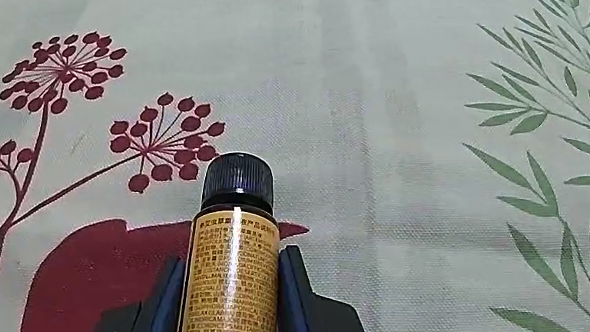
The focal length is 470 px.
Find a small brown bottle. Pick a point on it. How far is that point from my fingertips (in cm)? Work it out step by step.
Where the fingertips would meet: at (226, 274), depth ≈ 13.1 cm
Small brown bottle: at (226, 323), depth ≈ 9.5 cm
Forward = object depth - fingertip depth = 9.5 - 13.1 = -3.6 cm
Right of the fingertips ≈ 0.0 cm
Down from the fingertips ≈ 0.1 cm
Total distance = √(forward² + right² + down²) = √((-3.6)² + 0.0² + 0.1²) = 3.6 cm
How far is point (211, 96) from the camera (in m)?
0.173
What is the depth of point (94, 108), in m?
0.174
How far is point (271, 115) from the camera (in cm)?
16.4
